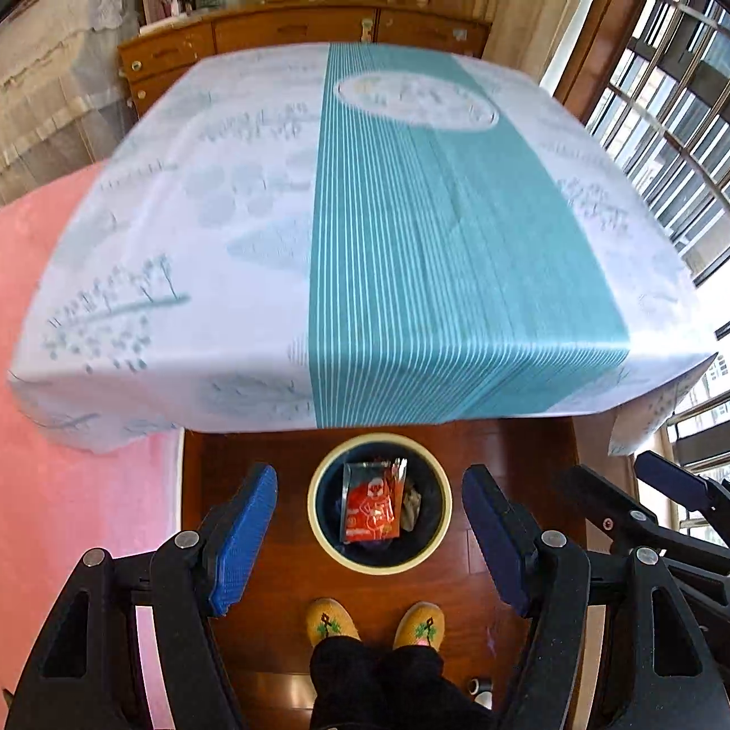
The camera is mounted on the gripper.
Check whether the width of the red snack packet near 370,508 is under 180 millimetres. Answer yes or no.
Yes.

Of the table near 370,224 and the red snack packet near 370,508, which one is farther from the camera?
Farther: the red snack packet

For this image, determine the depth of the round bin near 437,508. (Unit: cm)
Its depth is about 58.7 centimetres.

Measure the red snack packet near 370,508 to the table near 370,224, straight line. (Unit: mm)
About 500 millimetres apart.

